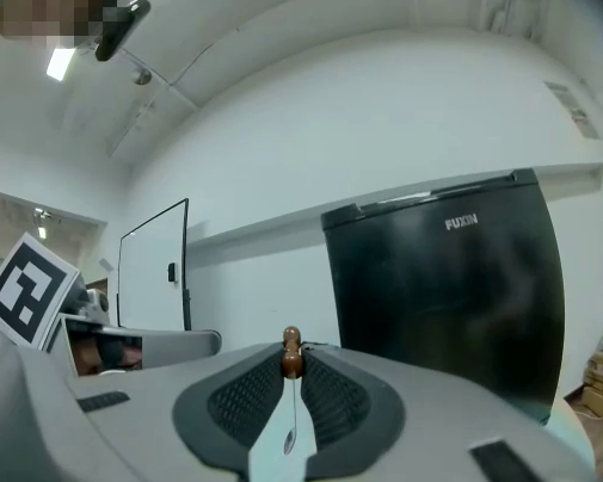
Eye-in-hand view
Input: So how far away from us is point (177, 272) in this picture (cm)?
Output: Close to 88.3 cm.
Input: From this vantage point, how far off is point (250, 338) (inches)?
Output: 38.5 in or so.
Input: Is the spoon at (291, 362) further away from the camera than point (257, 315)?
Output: no
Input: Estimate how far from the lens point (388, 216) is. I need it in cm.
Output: That's 25.4 cm.
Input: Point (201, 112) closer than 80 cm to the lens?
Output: no
